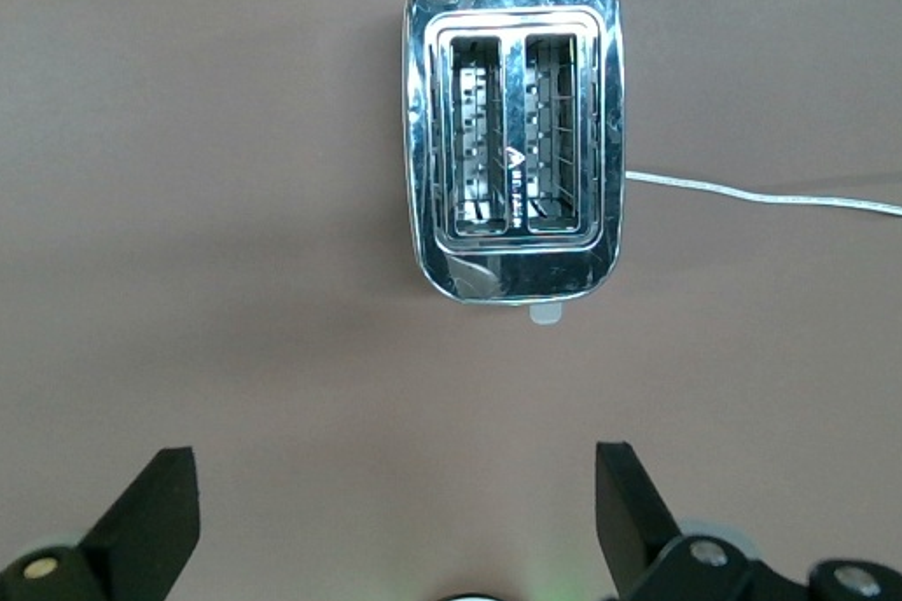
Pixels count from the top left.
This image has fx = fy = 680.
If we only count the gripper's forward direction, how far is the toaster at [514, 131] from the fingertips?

Approximately 33.0 centimeters.

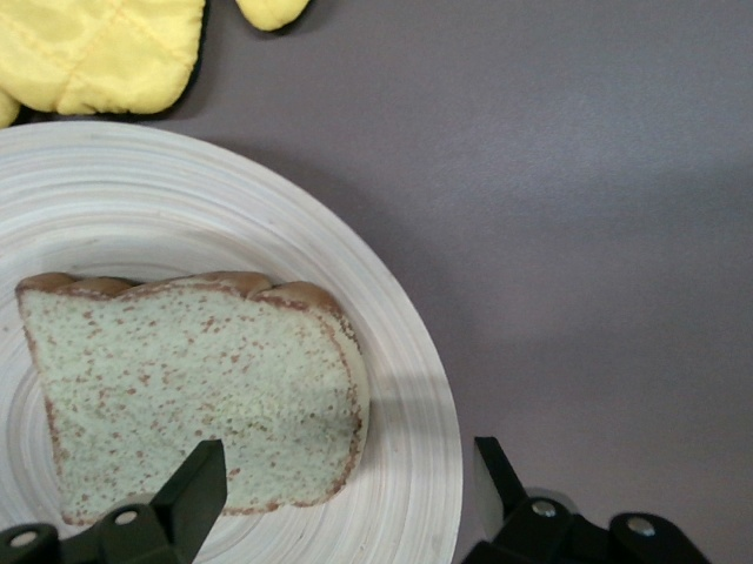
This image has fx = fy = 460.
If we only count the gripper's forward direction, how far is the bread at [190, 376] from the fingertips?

Approximately 3.3 centimeters.

